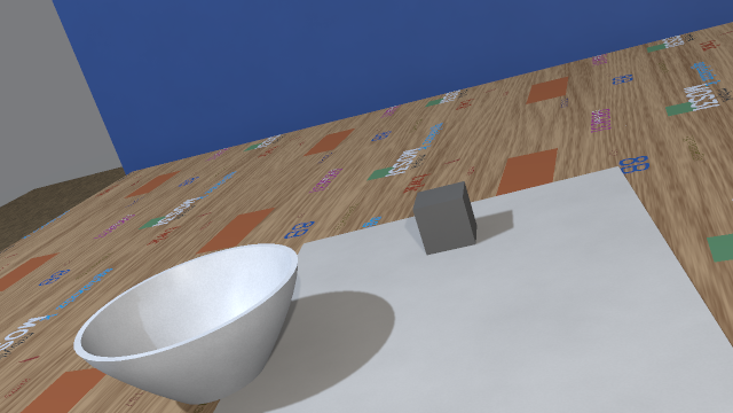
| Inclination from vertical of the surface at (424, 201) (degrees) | 89 degrees |
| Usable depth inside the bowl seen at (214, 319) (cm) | 4.1 cm |
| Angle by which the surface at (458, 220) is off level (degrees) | 90 degrees |
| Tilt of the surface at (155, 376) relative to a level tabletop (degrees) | 57 degrees |
